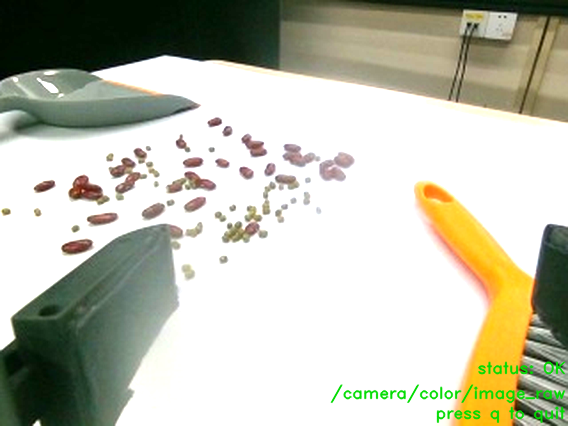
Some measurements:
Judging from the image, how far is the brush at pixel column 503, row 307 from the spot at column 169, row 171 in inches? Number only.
9.8
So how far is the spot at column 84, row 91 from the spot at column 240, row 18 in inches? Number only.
34.7
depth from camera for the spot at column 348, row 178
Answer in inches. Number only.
11.2
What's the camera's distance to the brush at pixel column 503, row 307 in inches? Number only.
6.1
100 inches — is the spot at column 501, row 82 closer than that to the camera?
yes
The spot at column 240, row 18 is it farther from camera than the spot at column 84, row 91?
yes
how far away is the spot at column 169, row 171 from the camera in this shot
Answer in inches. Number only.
12.1
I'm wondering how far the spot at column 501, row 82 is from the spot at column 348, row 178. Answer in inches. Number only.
50.1
